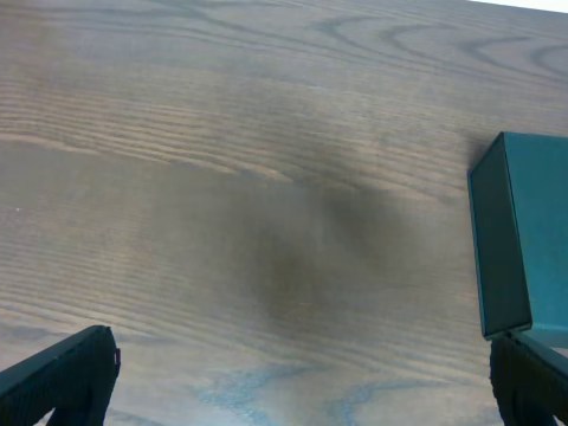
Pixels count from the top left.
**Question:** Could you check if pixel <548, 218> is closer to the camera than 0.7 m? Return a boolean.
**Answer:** true

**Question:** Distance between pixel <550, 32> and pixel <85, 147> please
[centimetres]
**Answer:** The straight-line distance between pixel <550, 32> and pixel <85, 147> is 62.8 cm.

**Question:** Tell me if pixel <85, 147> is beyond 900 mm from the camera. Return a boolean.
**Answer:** false

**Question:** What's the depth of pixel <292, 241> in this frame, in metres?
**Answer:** Pixel <292, 241> appears at a camera distance of 0.391 m.

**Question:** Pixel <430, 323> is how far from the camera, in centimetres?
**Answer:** The camera is separated from pixel <430, 323> by 35.3 cm.

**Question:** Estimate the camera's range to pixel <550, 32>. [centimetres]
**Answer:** Pixel <550, 32> is at a depth of 51.3 cm.

